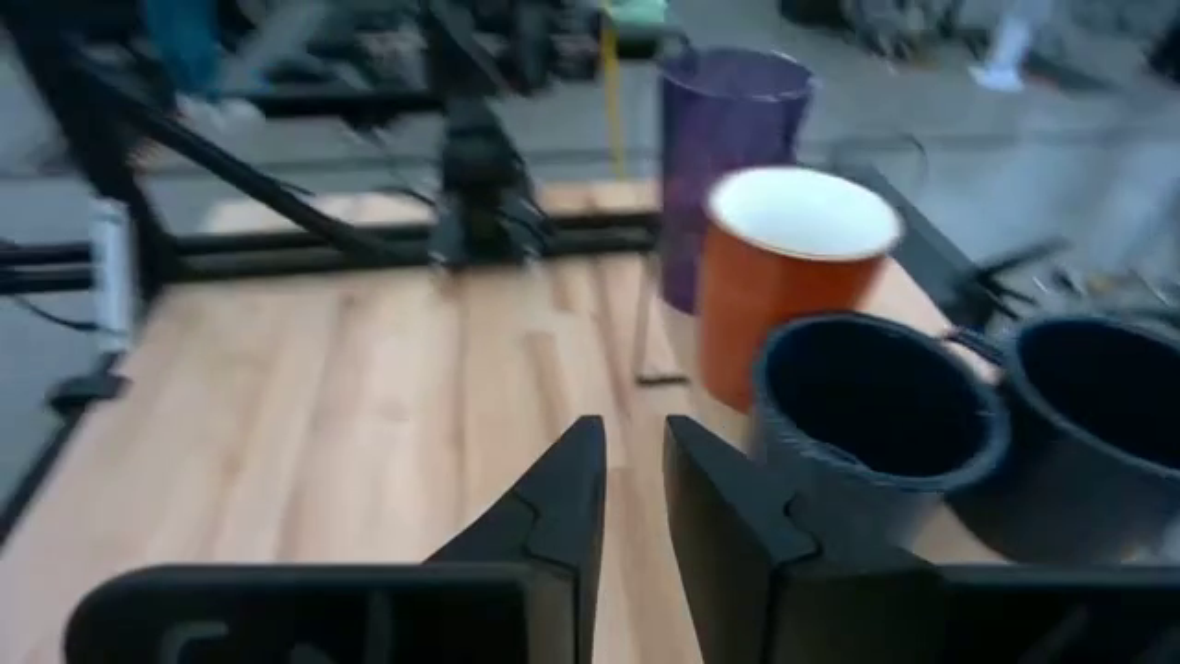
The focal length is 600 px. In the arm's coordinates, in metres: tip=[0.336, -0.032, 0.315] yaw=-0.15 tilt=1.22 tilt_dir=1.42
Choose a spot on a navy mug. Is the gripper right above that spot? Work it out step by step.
Navy mug: pixel (876, 425)
Going straight down, the gripper lands: below the picture
Offset right in the picture ≈ 0.140 m
Offset up in the picture ≈ 0.132 m
Picture right, in the arm's axes = (cos(yaw), sin(yaw)) = (cos(-0.15), sin(-0.15)) = (0.989, -0.149)
Picture up, in the arm's axes = (-sin(yaw), cos(yaw)) = (0.149, 0.989)
Move = offset right · picture right + offset up · picture up = 0.140 · (0.989, -0.149) + 0.132 · (0.149, 0.989) = (0.158, 0.110) m
Target = tip + move = (0.336, -0.032) + (0.158, 0.110) = (0.494, 0.078) m
Distance to move = √(0.158² + 0.110²) = 0.193 m
Lined up (within 0.02 m)? 0.193 ≥ 0.02, so no
